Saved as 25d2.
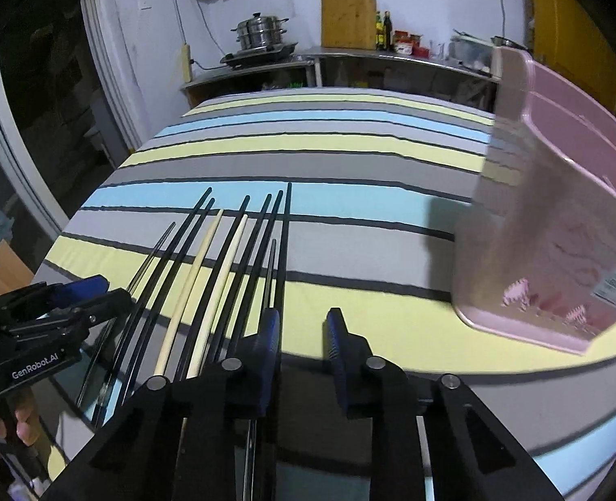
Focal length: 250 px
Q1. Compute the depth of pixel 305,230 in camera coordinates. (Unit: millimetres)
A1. 184

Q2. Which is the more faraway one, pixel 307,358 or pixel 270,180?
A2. pixel 270,180

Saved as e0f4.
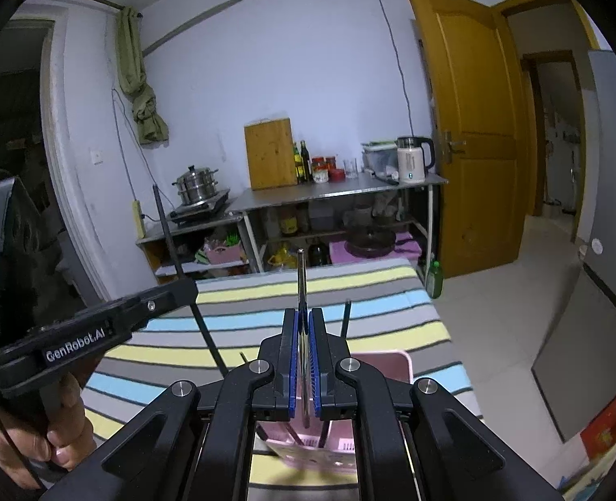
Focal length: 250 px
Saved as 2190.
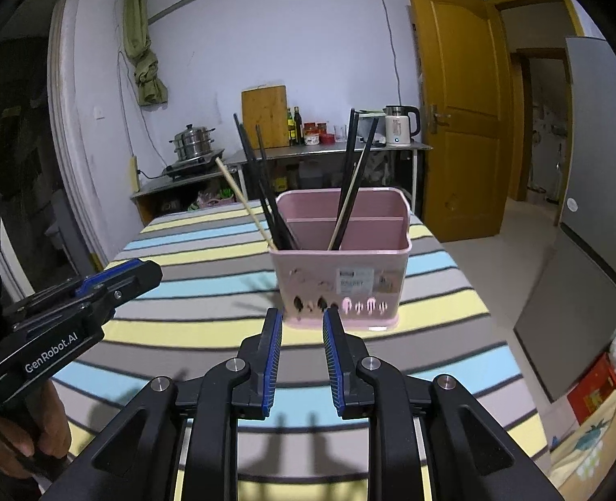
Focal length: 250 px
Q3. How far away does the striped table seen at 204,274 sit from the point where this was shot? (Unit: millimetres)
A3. 426

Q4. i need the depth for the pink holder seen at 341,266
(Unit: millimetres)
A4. 248

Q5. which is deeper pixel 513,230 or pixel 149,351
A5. pixel 513,230

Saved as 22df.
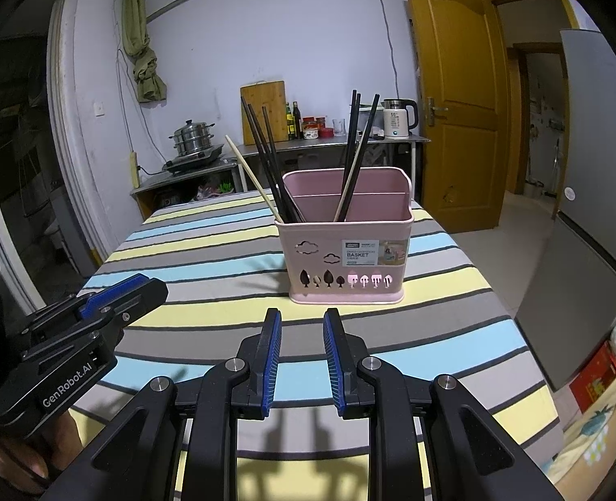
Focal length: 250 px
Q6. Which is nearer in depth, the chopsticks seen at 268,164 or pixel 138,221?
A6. chopsticks seen at 268,164

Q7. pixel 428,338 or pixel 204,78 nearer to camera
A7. pixel 428,338

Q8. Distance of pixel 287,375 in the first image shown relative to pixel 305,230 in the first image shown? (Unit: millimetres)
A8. 103

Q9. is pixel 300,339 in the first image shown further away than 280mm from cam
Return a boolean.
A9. False

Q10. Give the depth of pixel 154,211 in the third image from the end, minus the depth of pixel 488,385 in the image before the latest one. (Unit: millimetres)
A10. 1329

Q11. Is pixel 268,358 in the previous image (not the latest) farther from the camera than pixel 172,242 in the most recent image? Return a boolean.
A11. False

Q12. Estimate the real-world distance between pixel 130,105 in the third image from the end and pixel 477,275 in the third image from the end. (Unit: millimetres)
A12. 2779

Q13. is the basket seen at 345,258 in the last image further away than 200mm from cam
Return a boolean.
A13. True

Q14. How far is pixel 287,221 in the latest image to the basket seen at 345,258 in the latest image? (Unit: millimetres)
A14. 77

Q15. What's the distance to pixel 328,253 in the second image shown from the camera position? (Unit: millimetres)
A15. 1740

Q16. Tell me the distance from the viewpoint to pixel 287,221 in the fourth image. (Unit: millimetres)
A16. 284

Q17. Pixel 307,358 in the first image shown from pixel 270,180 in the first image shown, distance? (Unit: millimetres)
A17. 169

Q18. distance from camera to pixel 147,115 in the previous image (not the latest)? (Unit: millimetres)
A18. 1416

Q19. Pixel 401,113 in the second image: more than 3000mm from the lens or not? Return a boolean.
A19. False

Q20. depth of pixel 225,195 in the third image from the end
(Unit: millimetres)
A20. 1470

